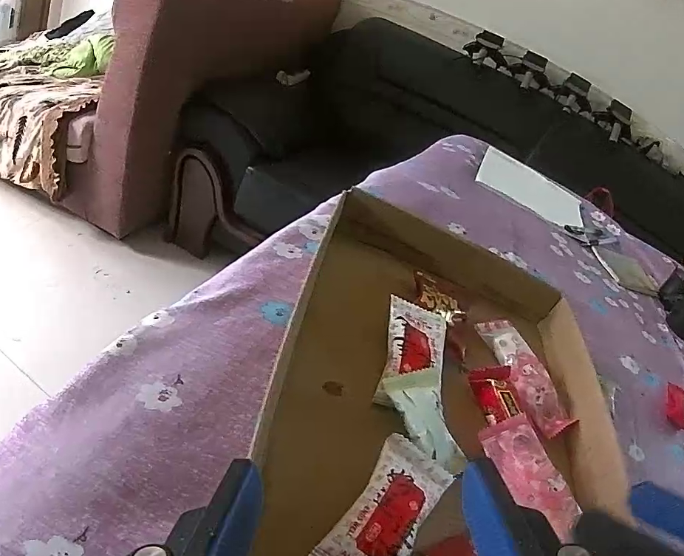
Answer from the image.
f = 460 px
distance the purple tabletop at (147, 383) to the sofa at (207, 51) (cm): 126.8
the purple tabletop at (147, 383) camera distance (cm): 19.7
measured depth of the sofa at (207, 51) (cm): 119.0
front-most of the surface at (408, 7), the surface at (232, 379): surface at (232, 379)
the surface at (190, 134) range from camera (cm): 129.2
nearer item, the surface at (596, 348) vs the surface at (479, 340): surface at (479, 340)
